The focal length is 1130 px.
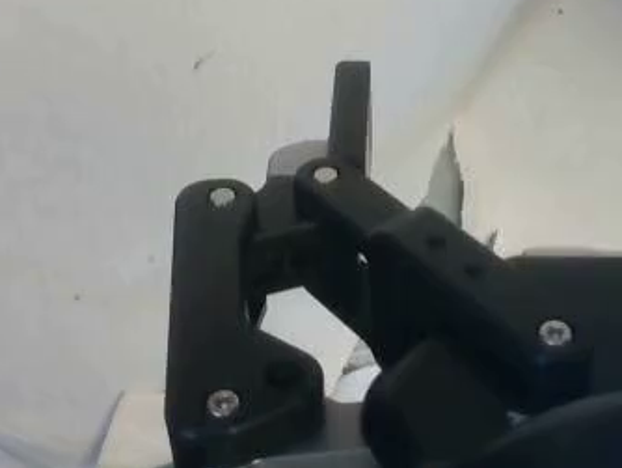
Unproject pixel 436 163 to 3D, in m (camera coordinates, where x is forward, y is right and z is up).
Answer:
(0.687, 0.077, 0.043)

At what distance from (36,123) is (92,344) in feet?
0.643

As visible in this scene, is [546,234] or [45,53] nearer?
[45,53]

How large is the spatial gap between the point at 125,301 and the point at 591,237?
1.033 ft

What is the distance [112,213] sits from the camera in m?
0.715

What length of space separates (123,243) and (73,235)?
0.031 metres

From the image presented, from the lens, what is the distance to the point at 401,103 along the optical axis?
0.652 meters

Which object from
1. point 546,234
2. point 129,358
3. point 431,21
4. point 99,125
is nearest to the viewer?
point 431,21

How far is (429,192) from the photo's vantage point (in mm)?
707

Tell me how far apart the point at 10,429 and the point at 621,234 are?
46.9 cm

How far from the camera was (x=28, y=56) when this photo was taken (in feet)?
2.073

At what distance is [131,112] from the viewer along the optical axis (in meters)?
0.660

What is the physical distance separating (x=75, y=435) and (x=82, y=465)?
0.037 metres

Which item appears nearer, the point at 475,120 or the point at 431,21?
the point at 431,21

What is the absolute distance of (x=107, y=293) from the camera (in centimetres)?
76.7

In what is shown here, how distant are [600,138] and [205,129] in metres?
0.239

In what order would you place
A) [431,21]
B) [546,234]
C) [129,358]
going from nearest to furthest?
[431,21]
[546,234]
[129,358]

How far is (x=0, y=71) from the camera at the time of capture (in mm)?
638

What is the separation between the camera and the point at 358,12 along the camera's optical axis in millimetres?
611

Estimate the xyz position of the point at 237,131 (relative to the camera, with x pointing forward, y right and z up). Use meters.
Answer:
(0.671, -0.043, 0.060)

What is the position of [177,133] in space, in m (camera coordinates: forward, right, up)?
(0.671, -0.077, 0.059)

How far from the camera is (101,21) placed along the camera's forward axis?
61.6cm
